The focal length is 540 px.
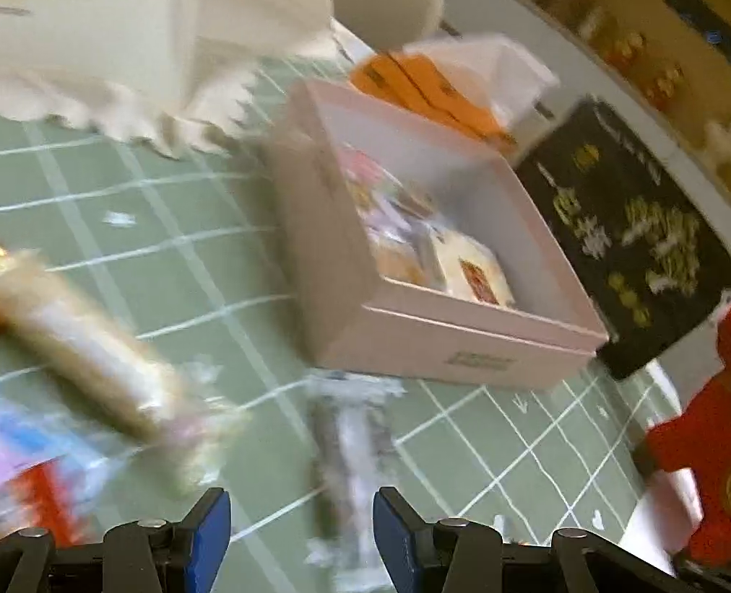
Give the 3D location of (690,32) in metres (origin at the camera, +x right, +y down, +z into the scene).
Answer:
(0.906, -0.752, 1.157)

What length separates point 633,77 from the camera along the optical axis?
126.2cm

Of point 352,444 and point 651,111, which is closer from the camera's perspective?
point 352,444

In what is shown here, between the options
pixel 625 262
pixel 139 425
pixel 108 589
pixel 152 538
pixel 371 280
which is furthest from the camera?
pixel 625 262

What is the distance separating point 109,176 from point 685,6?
1556 millimetres

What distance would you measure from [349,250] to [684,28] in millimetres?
1473

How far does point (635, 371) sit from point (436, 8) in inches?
35.02

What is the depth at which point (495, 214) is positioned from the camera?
1.476 ft

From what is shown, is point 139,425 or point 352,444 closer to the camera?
point 139,425

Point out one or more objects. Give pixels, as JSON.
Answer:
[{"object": "clear-wrapped dark snack", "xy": [350, 469]}]

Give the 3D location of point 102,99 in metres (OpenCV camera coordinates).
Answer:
(-0.167, -0.136, 0.310)

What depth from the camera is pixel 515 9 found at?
1241mm

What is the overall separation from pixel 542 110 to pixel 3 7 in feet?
4.053

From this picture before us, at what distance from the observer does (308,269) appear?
295mm

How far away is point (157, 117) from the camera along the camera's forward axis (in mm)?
329

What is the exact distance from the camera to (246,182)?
34.6 cm

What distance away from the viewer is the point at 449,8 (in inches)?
52.98

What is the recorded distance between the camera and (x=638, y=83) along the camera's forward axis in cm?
125.7
